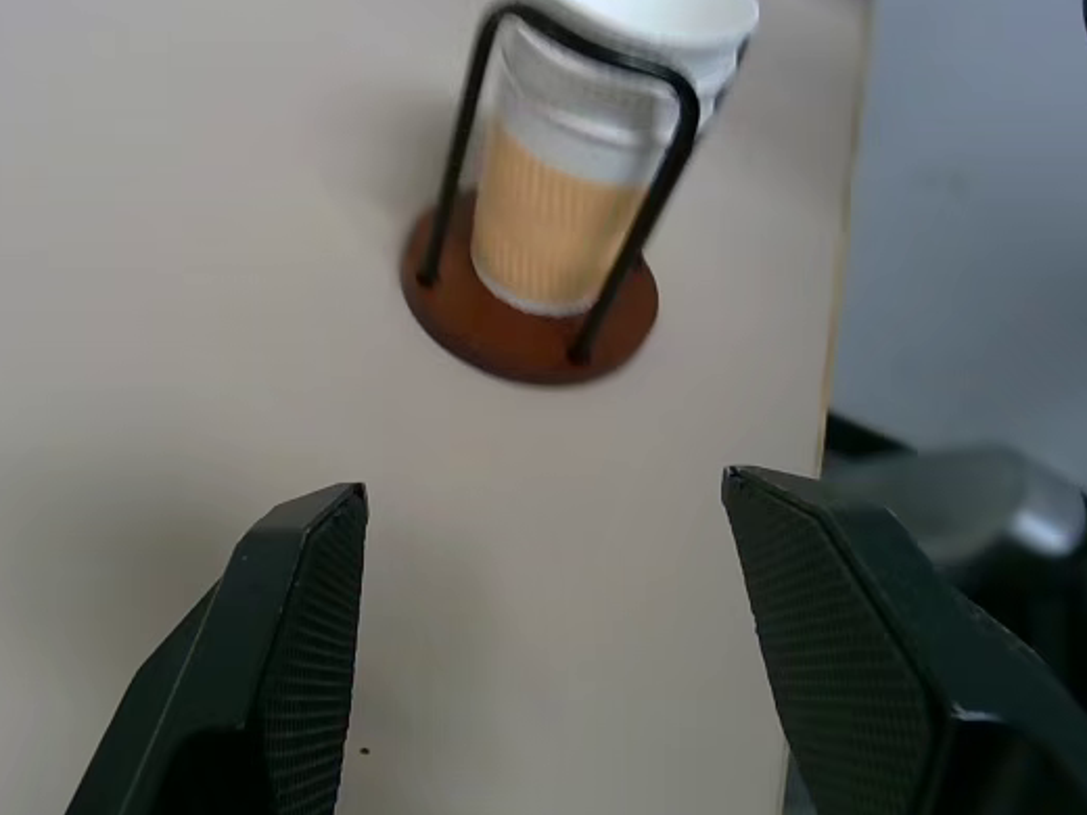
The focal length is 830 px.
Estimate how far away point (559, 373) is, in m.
0.29
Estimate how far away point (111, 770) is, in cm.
6.1
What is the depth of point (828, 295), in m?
0.36
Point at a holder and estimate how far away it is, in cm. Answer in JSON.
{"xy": [517, 345], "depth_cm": 29.0}
